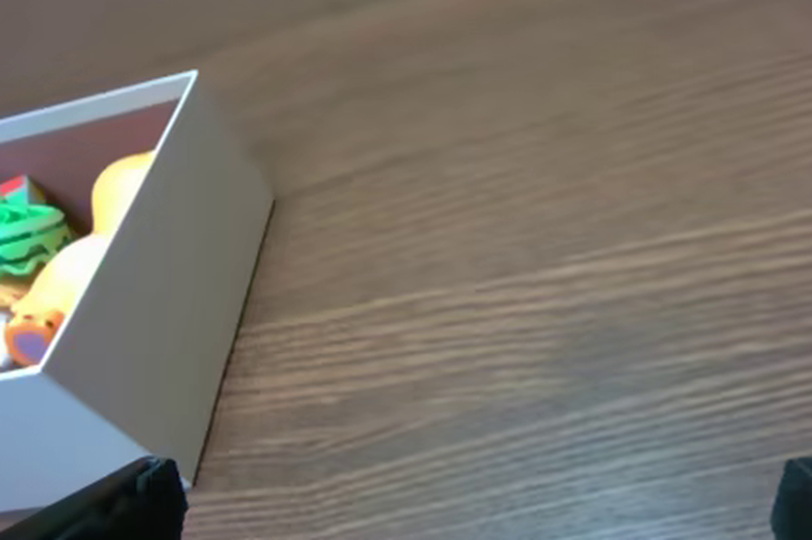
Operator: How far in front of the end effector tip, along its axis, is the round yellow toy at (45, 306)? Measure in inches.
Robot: 6.2 in
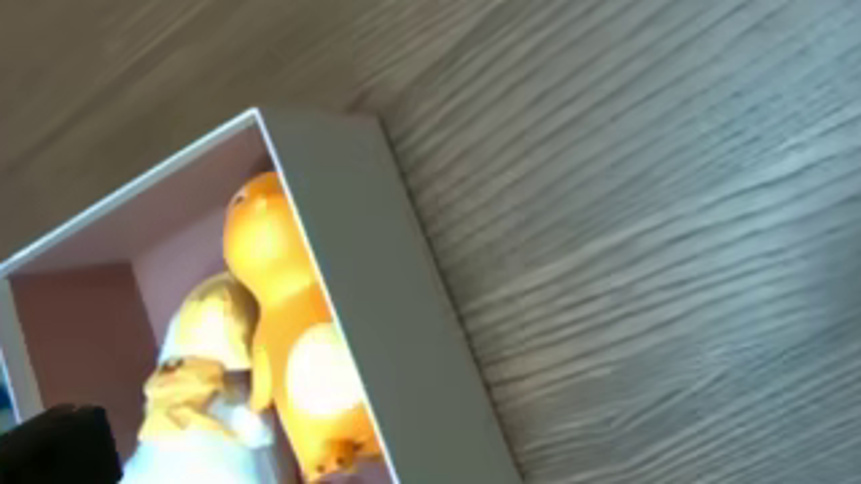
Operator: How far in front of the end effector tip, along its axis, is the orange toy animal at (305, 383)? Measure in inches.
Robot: 8.6 in
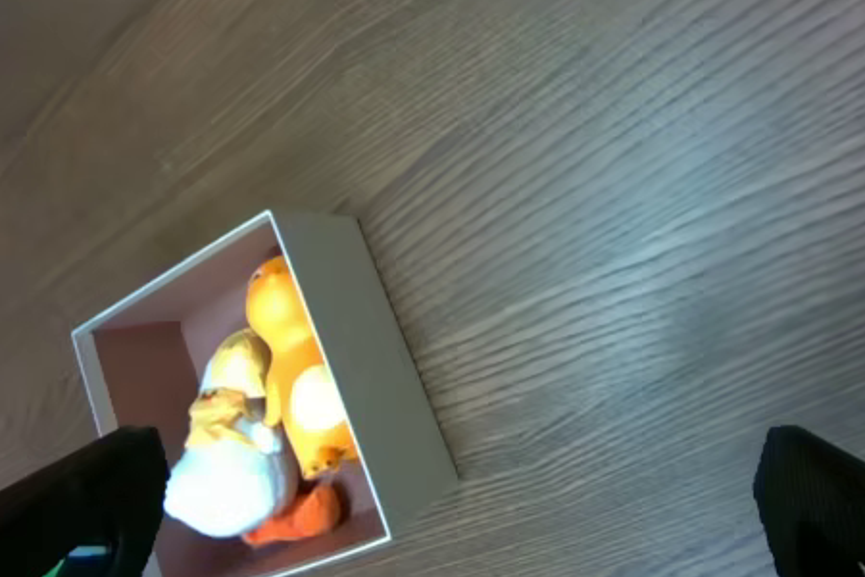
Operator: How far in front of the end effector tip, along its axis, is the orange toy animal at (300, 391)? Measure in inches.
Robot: 8.9 in
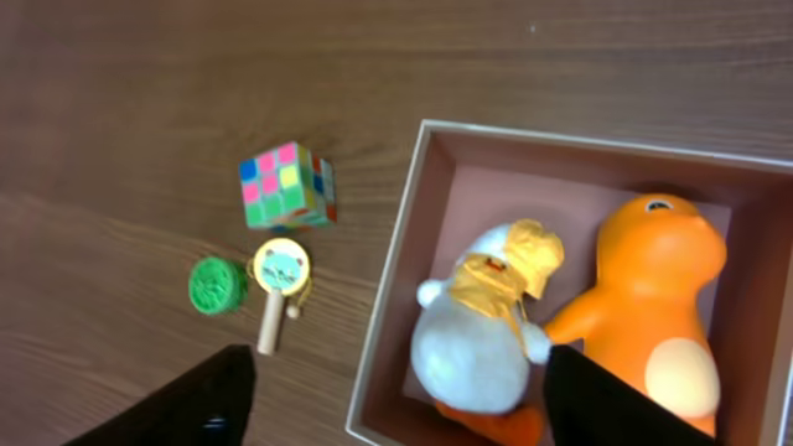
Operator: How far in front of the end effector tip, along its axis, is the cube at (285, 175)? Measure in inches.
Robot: 9.2 in
